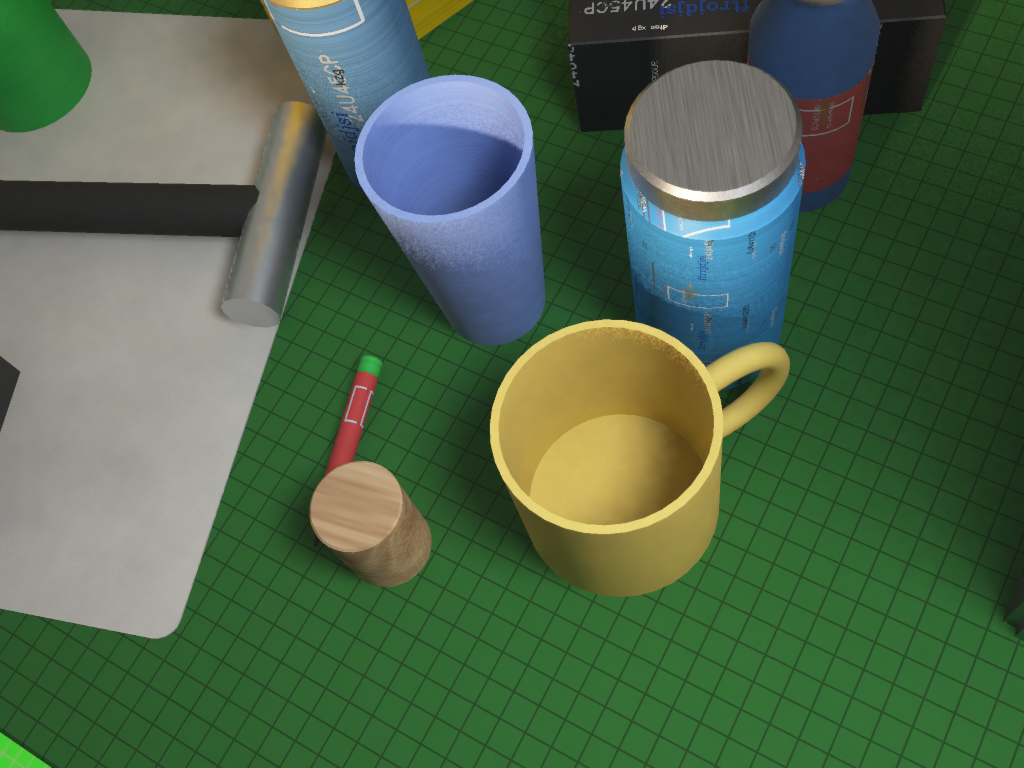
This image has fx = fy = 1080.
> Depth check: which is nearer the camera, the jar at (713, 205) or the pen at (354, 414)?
The jar.
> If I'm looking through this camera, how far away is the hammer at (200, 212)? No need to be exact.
51 centimetres.
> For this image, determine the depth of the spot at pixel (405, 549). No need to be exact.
41 centimetres.
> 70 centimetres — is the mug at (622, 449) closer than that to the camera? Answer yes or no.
Yes.
